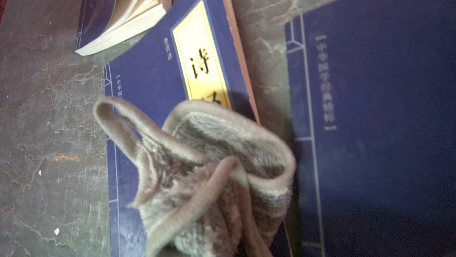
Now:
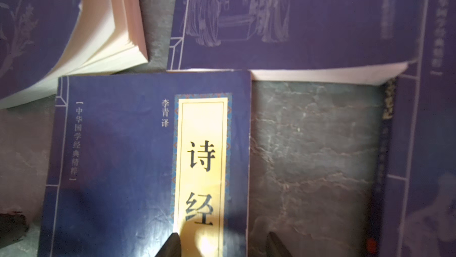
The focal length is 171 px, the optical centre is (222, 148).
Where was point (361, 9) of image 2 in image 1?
out of view
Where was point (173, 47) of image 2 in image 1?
out of view
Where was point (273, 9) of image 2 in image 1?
out of view
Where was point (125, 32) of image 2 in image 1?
out of view
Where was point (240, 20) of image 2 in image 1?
out of view
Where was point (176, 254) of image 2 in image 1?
on the gripper
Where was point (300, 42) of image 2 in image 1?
out of view
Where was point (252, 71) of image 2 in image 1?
out of view
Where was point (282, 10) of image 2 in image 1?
out of view
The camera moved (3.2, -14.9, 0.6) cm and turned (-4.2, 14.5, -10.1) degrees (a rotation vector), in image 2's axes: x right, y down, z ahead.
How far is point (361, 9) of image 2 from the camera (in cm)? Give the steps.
Match in image 1: out of view, so can't triangulate
Depth by eye ≈ 8.6 cm
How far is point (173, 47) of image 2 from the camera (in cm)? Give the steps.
Match in image 1: out of view, so can't triangulate
Depth by eye ≈ 11.5 cm
